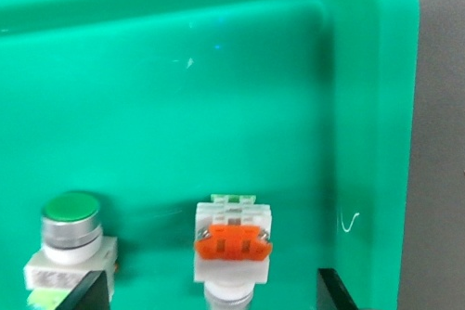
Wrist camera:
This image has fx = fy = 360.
> The orange clip and the green tray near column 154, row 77, which one is more close to the robot fingers?
Looks like the orange clip.
> State the lateral offset of the green round-capped button with respect to the gripper tips. (Unit: metres)
Close to 0.075 meters left.
> How much do I need to move up or down, in my own frame, to center the gripper on the green round-capped button, in metres?
A correction of 0.035 meters up.
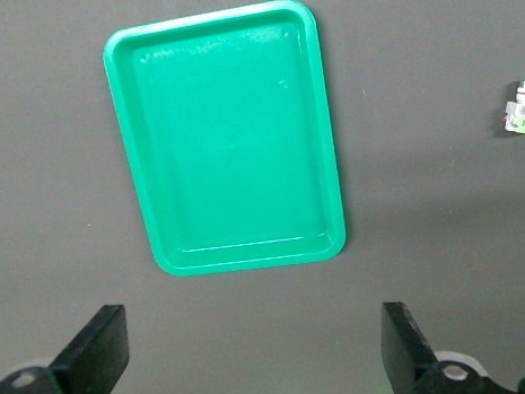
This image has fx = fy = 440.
> State the lateral offset of the green tray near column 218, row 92 with respect to the gripper tips. (Unit: metres)
Close to 0.074 meters left.
> How much do I need to move up or down, in my own frame, to center the gripper on the green tray, in metres?
A correction of 0.124 meters up.
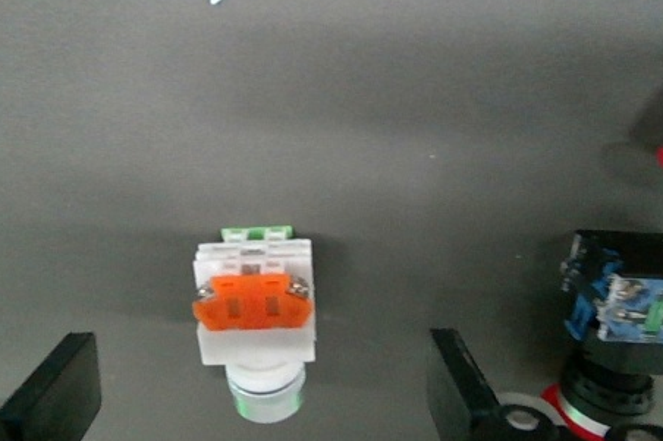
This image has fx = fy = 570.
> State the lateral offset of the orange clip with respect to the gripper tips. (Unit: metres)
Close to 0.007 meters left.
> How much do I need to move up or down, in my own frame, to center the gripper on the orange clip, in metres?
A correction of 0.014 meters up.
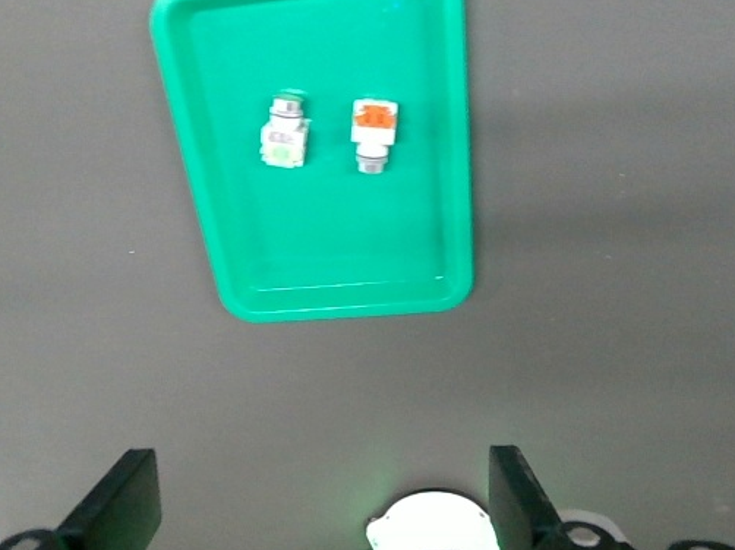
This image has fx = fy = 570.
> State the lateral offset of the green tray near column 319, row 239 with respect to the gripper tips. (Unit: metres)
Close to 0.034 meters left.
> How much do I need to move up or down, in my own frame, to center the gripper on the green tray, in metres?
A correction of 0.057 meters up.
